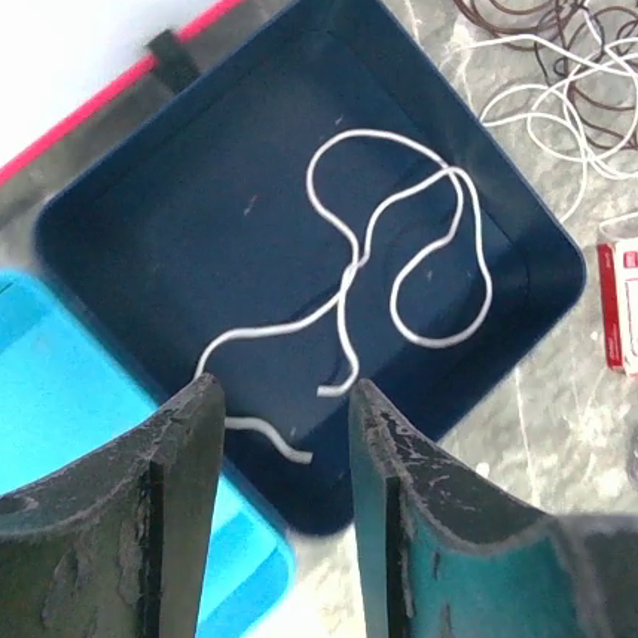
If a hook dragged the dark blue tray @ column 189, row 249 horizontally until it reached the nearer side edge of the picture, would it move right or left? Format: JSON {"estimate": "left"}
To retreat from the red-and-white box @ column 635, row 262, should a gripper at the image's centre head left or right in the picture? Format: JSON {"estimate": "left"}
